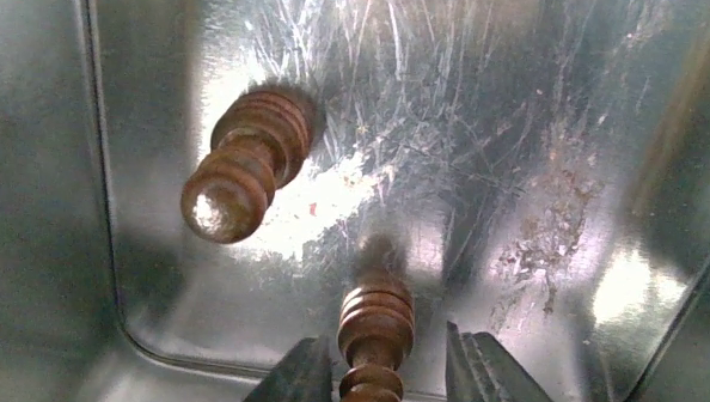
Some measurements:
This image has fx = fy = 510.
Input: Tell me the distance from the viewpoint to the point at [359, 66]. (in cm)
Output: 8 centimetres
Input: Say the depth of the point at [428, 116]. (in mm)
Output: 87 millimetres
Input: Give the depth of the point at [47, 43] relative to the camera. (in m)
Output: 0.08 metres
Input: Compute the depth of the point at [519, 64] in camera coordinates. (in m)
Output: 0.08 metres
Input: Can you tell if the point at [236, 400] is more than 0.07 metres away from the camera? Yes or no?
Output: yes
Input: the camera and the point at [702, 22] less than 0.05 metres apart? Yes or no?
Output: no
